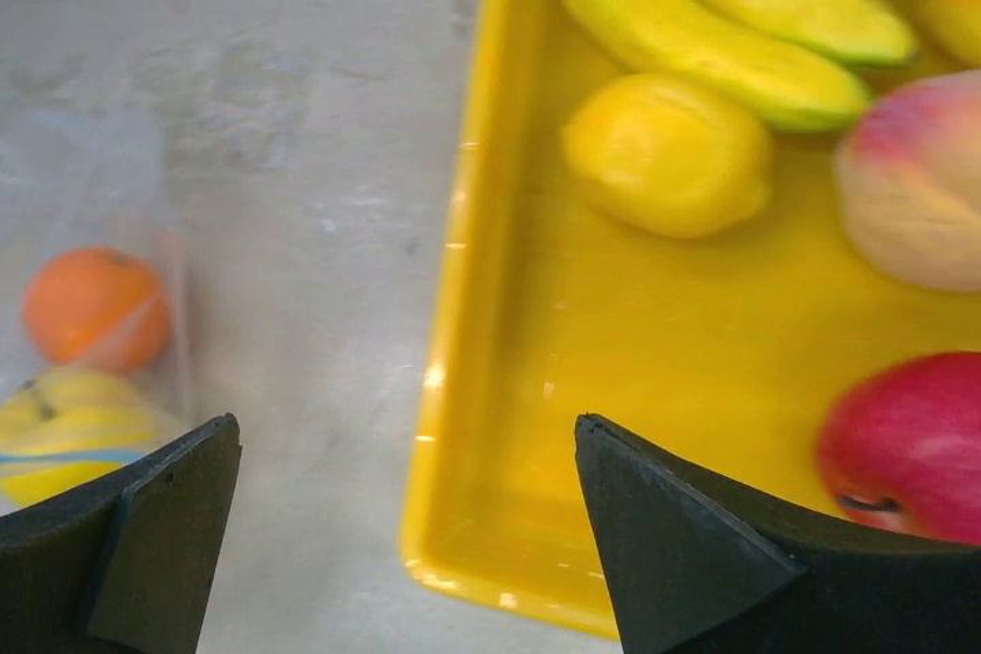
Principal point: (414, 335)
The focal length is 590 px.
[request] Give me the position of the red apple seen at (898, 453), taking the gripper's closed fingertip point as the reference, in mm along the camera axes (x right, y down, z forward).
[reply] [161, 12, 43]
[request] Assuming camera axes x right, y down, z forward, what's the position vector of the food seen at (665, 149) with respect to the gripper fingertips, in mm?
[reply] [101, -99, 83]
